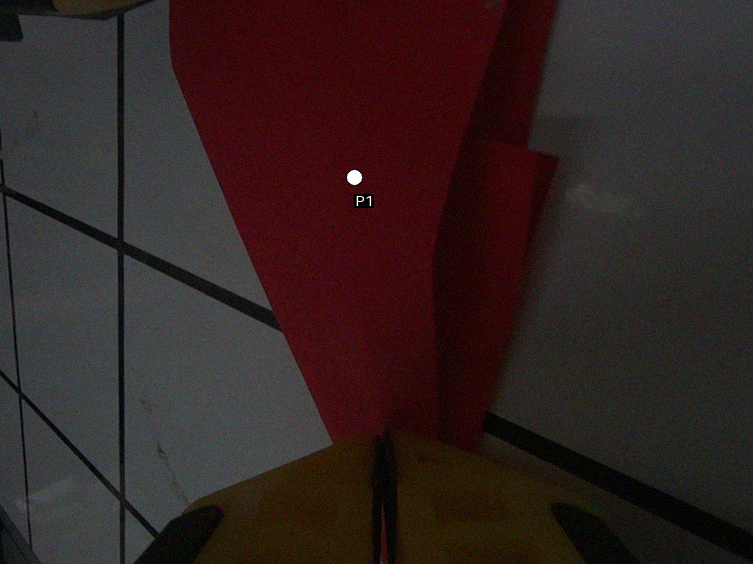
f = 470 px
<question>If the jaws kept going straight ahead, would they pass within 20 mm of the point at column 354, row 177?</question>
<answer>no</answer>
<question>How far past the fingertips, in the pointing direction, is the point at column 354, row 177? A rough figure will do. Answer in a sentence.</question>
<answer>Projected onto the approach axis, the distance from the fingertips to the point at column 354, row 177 comes to 19 mm.</answer>
